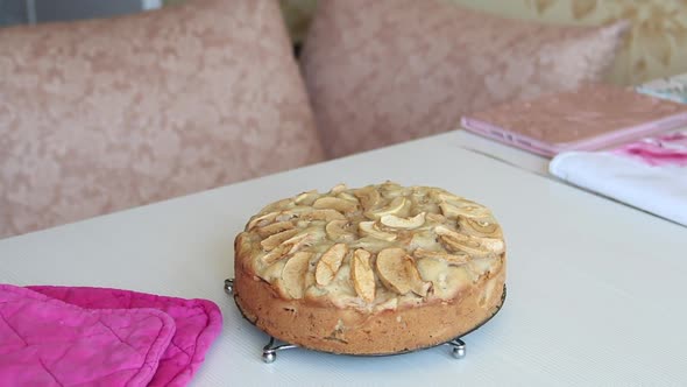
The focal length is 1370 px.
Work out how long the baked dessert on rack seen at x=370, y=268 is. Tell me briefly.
Around 235 mm, longest side.
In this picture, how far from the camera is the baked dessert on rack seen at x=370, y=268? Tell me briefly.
Estimated at 1189 mm.
